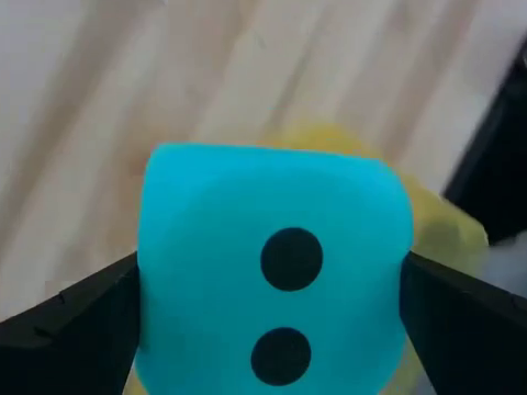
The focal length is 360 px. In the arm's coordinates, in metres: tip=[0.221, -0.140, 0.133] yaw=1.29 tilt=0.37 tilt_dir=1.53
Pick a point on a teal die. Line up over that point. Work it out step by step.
Teal die: pixel (271, 273)
Going straight down, the gripper lands at: (274, 262)
Gap right in the picture ≈ -0.009 m
Gap up in the picture ≈ 0.005 m (measured in the arm's xy plane; from this camera angle, the point appears below the landing spot)
Picture right, in the arm's axes = (cos(yaw), sin(yaw)) = (cos(1.29), sin(1.29)) = (0.277, 0.961)
Picture up, in the arm's axes = (-sin(yaw), cos(yaw)) = (-0.961, 0.277)
Move = gap right × picture right + gap up × picture up = -0.009 × (0.277, 0.961) + 0.005 × (-0.961, 0.277) = (-0.007, -0.007) m
Goal = tip + move = (0.221, -0.140) + (-0.007, -0.007) = (0.214, -0.147) m
Distance to move = √((-0.007)² + (-0.007)²) = 0.010 m
Lined up already (within 0.02 m)? 0.010 < 0.02, so yes
